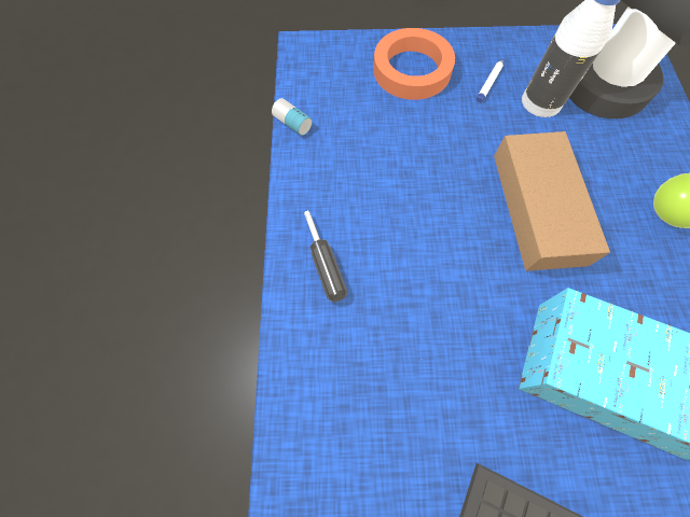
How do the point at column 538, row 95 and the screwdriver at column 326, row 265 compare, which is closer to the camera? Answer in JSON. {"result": "screwdriver at column 326, row 265"}
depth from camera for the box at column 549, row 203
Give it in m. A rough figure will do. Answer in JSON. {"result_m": 0.44}
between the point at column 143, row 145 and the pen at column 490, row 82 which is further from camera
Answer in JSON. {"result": "point at column 143, row 145"}
